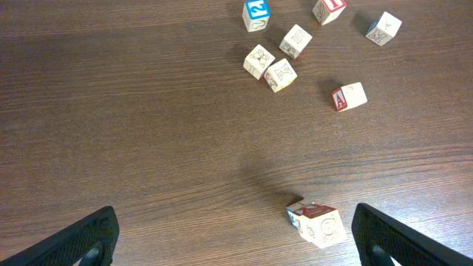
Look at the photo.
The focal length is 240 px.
Estimate the distance from the camera to the small wooden block at (385, 26). Answer in a sentence.
Relative to the camera, the small wooden block at (385, 26) sits at a depth of 35.4cm.
Would a 2.1cm slot accommodate the small wooden block at (385, 26) widthwise? Answer yes or no.
No.
